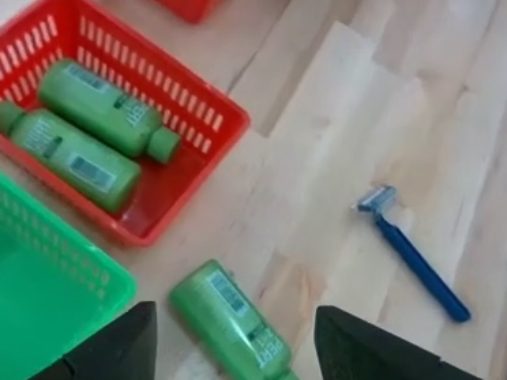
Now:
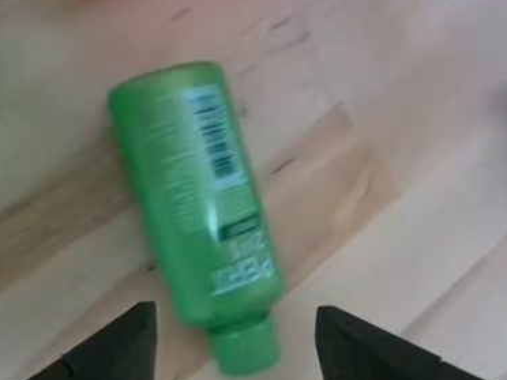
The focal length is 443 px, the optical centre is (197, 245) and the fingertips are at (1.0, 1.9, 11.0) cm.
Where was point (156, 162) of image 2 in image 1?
[207, 316]
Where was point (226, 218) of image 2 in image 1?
[249, 329]
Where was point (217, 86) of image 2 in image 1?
[218, 270]
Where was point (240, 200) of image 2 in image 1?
[251, 317]
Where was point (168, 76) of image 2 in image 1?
[196, 275]
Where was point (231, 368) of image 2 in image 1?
out of view
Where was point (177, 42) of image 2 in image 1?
[188, 253]
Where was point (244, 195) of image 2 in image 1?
[252, 314]
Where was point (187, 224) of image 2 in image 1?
[231, 338]
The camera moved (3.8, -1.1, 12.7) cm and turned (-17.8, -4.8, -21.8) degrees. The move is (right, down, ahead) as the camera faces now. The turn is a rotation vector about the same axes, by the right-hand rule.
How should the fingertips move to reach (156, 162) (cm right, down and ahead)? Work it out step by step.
In image 1: (207, 316)
Lens distortion: small
Without the rotation = (207, 316) rotated by (17.8, 4.8, 21.8) degrees = (243, 186)
Disparity in x = 243 - 156 = 87 px
Pixels from centre = 243 - 197 = 46 px
Depth = (focal length * move right - pixels from centre * move ahead) / disparity = (443 * 3.8 - 46 * 12.7) / 87 = (1683.4 - 584.2) / 87 = 1099.2 / 87 = 12.6 cm
Right of the camera = (x - centre x) * depth / focal length = (156 - 197) * 12.6 / 443 = -1.2 cm
Down from the camera = (y - centre y) * depth / focal length = (162 - 245) * 12.6 / 443 = -2.4 cm
From the fingertips = (right, down, depth) - fingertips = (-1.2, -2.4, 12.6) - (1.0, 1.9, 11.0) = (-2.2, -4.3, 1.6) cm
Would closing now pinch that exact spot? no
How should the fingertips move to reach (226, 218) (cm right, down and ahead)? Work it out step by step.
In image 1: (249, 329)
Lens distortion: small
Without the rotation = (249, 329) rotated by (17.8, 4.8, 21.8) degrees = (276, 214)
Disparity in x = 276 - 226 = 50 px
Pixels from centre = 276 - 197 = 79 px
Depth = (focal length * move right - pixels from centre * move ahead) / disparity = (443 * 3.8 - 79 * 12.7) / 50 = (1683.4 - 1003.3) / 50 = 680.1 / 50 = 13.6 cm
Right of the camera = (x - centre x) * depth / focal length = (226 - 197) * 13.6 / 443 = 0.9 cm
Down from the camera = (y - centre y) * depth / focal length = (218 - 245) * 13.6 / 443 = -0.8 cm
From the fingertips = (right, down, depth) - fingertips = (0.9, -0.8, 13.6) - (1.0, 1.9, 11.0) = (-0.1, -2.7, 2.6) cm
Would closing now pinch that exact spot? no
